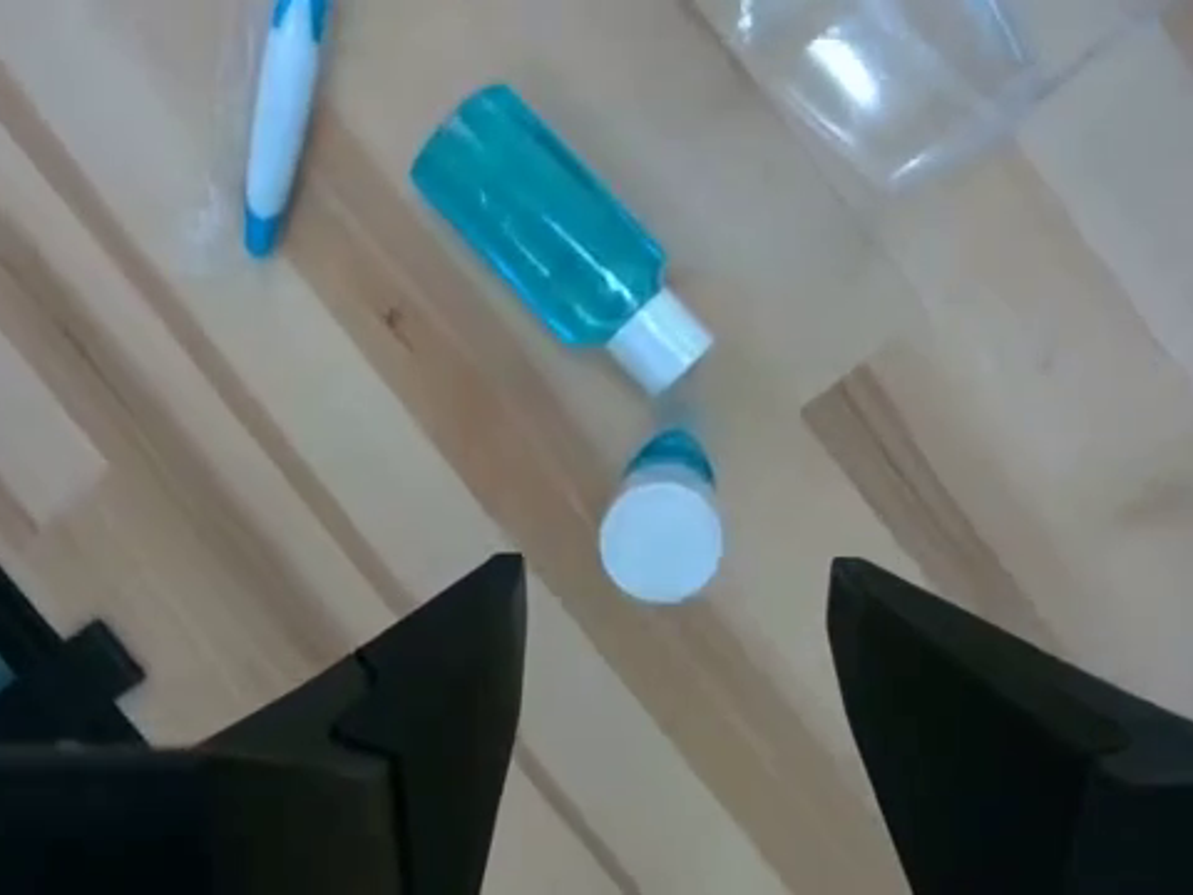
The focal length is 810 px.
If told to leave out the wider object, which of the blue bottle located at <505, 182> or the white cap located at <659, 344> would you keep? The white cap.
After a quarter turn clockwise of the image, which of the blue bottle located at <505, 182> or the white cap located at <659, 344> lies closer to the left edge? The white cap.
